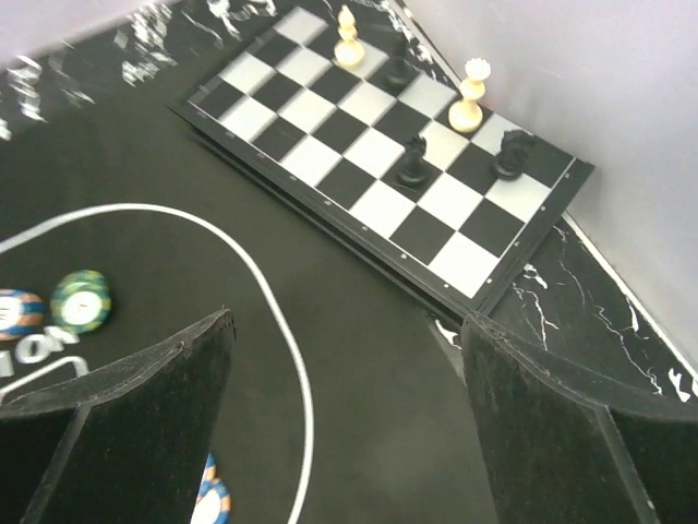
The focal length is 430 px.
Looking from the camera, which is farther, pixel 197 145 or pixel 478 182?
pixel 197 145

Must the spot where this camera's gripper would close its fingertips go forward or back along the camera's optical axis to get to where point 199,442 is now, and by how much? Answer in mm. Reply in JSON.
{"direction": "back", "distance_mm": 33}

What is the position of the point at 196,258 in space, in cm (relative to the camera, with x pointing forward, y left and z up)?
(35.3, 12.6, 0.7)

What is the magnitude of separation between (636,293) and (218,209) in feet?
1.13

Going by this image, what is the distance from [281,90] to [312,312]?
193mm

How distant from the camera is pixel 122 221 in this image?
37.1 centimetres

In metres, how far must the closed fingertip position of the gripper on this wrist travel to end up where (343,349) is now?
0.17

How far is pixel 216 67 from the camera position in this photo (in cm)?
38.2

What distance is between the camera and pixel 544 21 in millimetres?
310

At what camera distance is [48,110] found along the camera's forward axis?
426mm

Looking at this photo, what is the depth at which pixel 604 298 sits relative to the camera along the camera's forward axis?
0.32 metres

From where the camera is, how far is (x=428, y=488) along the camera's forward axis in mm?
280

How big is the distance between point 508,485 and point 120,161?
1.363 feet

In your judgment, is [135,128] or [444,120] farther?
[135,128]

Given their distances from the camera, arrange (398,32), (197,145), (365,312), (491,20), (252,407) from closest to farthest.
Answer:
(252,407) → (365,312) → (491,20) → (197,145) → (398,32)

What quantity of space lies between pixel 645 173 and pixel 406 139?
169mm

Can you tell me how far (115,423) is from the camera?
0.247ft

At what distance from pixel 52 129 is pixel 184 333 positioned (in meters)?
0.41

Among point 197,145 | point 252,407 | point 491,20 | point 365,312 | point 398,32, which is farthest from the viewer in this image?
point 398,32

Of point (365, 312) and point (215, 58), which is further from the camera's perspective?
point (215, 58)

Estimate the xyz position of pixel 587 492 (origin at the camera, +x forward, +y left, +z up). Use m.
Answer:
(0.071, -0.040, -0.038)

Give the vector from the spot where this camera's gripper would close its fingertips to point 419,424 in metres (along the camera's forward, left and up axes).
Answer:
(0.146, -0.050, -0.089)

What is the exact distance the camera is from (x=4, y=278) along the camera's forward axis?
357 mm

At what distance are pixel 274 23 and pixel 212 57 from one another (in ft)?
0.28

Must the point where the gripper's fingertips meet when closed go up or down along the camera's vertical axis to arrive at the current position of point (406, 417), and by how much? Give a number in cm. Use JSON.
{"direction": "down", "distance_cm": 8.6}

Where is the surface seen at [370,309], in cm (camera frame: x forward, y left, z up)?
(32.8, -1.6, -3.3)

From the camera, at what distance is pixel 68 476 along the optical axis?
6.3cm
